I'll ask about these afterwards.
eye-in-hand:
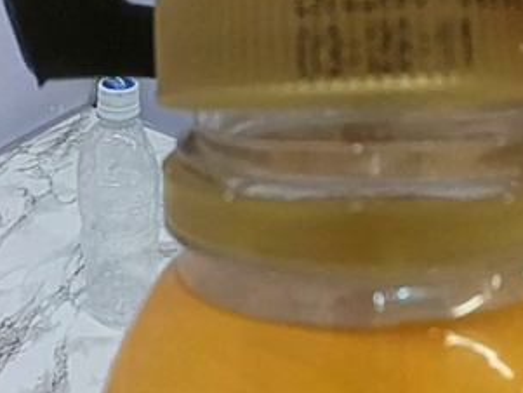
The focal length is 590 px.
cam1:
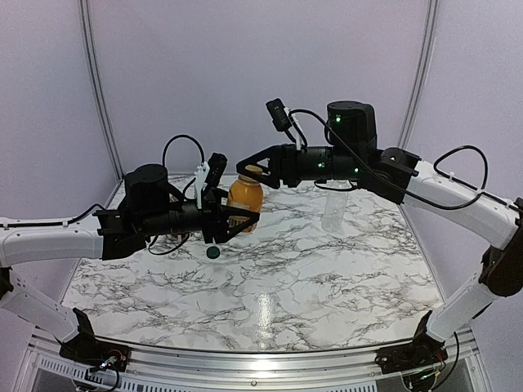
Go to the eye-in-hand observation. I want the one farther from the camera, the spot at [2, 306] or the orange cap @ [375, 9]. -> the spot at [2, 306]
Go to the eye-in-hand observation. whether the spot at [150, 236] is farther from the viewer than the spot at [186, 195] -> yes
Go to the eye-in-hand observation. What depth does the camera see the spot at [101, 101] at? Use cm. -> Depth: 40.4 cm.
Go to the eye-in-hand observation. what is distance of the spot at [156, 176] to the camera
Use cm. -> 45.2 cm, roughly.
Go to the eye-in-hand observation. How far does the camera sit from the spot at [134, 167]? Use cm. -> It's 43.0 cm away.
